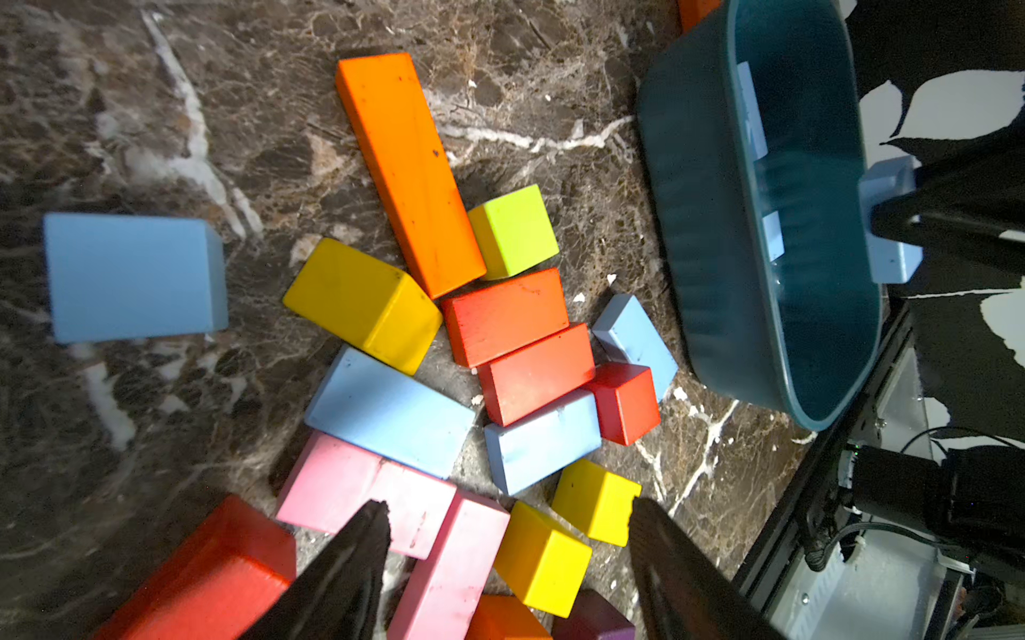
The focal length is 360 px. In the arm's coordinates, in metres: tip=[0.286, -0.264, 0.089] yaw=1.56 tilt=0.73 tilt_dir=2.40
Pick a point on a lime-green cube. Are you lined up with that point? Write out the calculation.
Lime-green cube: pixel (510, 221)
Where the gripper would land if lowered vertically: (430, 452)
Gap right in the image ~ 0.028 m
Gap up in the image ~ 0.088 m
Image right, in the arm's axes = (cos(yaw), sin(yaw)) = (cos(1.56), sin(1.56)) = (0.011, 1.000)
Image up, in the arm's axes = (-sin(yaw), cos(yaw)) = (-1.000, 0.011)
Move = gap right * image right + gap up * image up = 0.028 * (0.011, 1.000) + 0.088 * (-1.000, 0.011) = (-0.088, 0.029) m
Goal = tip + move = (0.286, -0.264) + (-0.088, 0.029) = (0.198, -0.235) m
Length of the move = sqrt((-0.088)**2 + 0.029**2) = 0.093 m
Lined up (within 0.02 m)? 0.093 >= 0.02, so no
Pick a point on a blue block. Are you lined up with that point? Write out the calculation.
Blue block: pixel (133, 270)
Where the gripper would land if lowered vertically: (430, 452)
Gap right in the image ~ -0.084 m
Gap up in the image ~ 0.061 m
Image right, in the arm's axes = (cos(yaw), sin(yaw)) = (cos(1.56), sin(1.56)) = (0.011, 1.000)
Image up, in the arm's axes = (-sin(yaw), cos(yaw)) = (-1.000, 0.011)
Move = gap right * image right + gap up * image up = -0.084 * (0.011, 1.000) + 0.061 * (-1.000, 0.011) = (-0.062, -0.083) m
Goal = tip + move = (0.286, -0.264) + (-0.062, -0.083) = (0.224, -0.347) m
Length of the move = sqrt((-0.062)**2 + (-0.083)**2) = 0.104 m
Lined up (within 0.02 m)? 0.104 >= 0.02, so no
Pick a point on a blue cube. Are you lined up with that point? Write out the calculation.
Blue cube: pixel (624, 329)
Where the gripper would land if lowered vertically: (430, 452)
Gap right in the image ~ 0.113 m
Gap up in the image ~ 0.046 m
Image right, in the arm's axes = (cos(yaw), sin(yaw)) = (cos(1.56), sin(1.56)) = (0.011, 1.000)
Image up, in the arm's axes = (-sin(yaw), cos(yaw)) = (-1.000, 0.011)
Move = gap right * image right + gap up * image up = 0.113 * (0.011, 1.000) + 0.046 * (-1.000, 0.011) = (-0.045, 0.114) m
Goal = tip + move = (0.286, -0.264) + (-0.045, 0.114) = (0.241, -0.150) m
Length of the move = sqrt((-0.045)**2 + 0.114**2) = 0.123 m
Lined up (within 0.02 m)? 0.123 >= 0.02, so no
